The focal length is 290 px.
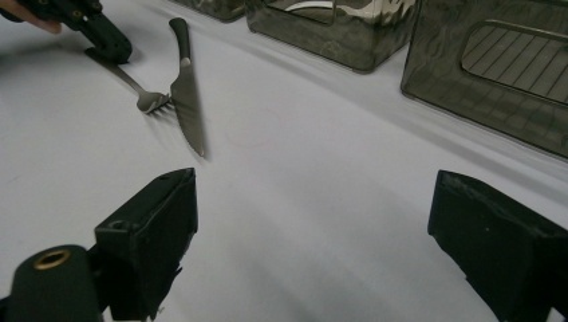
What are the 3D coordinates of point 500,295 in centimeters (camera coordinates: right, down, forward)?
(5.2, 3.2, 6.9)

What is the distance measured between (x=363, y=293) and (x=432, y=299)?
0.028 meters

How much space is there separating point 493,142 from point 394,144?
0.190 ft

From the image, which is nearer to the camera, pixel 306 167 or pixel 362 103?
pixel 306 167

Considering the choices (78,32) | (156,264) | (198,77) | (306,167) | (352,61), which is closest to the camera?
(156,264)

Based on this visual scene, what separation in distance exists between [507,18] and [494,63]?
0.312ft

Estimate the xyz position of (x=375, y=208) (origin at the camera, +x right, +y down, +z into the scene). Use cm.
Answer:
(4.9, 2.4, 15.3)

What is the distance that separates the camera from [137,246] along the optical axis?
6.0 centimetres

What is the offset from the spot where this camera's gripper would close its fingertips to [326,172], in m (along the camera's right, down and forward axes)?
(0.016, -0.002, 0.059)

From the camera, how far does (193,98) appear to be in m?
0.227

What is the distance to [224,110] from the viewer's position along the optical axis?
8.62 inches

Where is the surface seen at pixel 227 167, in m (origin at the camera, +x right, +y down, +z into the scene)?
(-0.035, 0.003, 0.182)

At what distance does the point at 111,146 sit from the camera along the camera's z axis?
205 millimetres

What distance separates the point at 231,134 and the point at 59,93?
0.180 meters

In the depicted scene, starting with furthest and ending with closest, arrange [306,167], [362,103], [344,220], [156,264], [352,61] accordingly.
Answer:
[352,61] > [362,103] > [306,167] > [344,220] > [156,264]

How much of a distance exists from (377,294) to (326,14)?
0.642 feet

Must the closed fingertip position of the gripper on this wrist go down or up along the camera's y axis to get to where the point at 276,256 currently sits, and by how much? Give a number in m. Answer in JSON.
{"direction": "down", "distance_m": 0.038}

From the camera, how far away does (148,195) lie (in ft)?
0.245

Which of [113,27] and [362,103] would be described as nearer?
[362,103]

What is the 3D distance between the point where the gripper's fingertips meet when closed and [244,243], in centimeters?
5.6

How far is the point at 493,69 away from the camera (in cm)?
21.7

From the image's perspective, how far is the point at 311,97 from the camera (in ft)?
0.719

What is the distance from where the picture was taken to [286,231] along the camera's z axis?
0.149 m

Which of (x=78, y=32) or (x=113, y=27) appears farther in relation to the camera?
(x=78, y=32)

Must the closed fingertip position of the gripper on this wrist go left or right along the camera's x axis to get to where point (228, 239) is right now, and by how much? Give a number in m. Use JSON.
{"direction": "left", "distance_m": 0.037}

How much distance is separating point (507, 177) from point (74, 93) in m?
0.331

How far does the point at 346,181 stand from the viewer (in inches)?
6.52
